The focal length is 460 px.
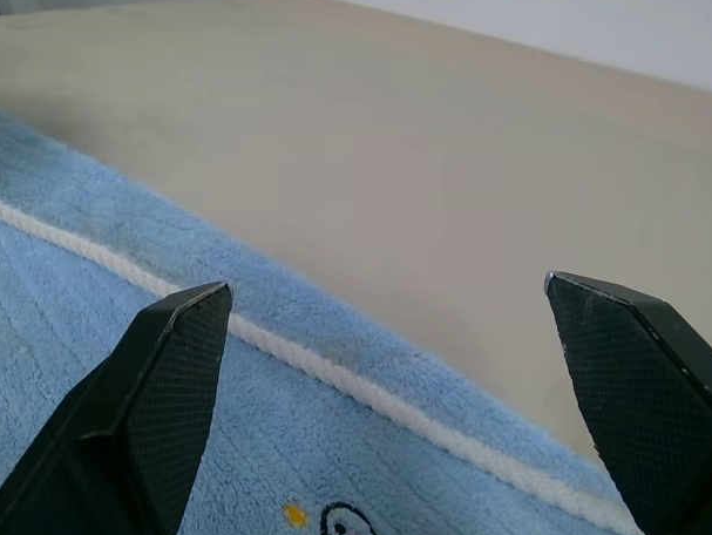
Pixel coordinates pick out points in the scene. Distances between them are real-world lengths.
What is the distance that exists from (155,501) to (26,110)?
1.288 ft

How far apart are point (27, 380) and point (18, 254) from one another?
0.267ft

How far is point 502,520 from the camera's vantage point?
0.432 ft

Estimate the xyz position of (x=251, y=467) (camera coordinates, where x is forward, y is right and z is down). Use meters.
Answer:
(0.137, -0.031, 0.060)

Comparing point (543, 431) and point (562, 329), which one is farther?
point (543, 431)

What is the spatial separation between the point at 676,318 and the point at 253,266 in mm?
166

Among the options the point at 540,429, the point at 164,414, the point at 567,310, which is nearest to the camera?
the point at 164,414

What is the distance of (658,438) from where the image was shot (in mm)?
68

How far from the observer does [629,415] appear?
0.246ft

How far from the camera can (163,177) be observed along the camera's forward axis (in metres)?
0.276

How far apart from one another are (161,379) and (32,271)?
17.7cm

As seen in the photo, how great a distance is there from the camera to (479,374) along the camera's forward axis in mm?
172

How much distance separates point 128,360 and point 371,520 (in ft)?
0.310

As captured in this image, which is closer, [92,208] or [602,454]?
[602,454]

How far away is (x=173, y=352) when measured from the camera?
71 millimetres

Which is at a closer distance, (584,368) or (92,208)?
(584,368)

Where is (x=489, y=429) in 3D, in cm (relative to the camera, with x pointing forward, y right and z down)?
(15.1, 4.3, 5.3)

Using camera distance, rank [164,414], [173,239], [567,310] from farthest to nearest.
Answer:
[173,239] → [567,310] → [164,414]

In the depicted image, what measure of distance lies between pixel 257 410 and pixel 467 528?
7.3cm

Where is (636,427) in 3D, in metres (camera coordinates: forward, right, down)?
(0.073, 0.044, 0.025)

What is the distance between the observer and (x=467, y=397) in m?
0.160

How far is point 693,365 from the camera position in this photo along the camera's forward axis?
6.5 centimetres

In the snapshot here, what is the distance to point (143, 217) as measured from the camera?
0.233m
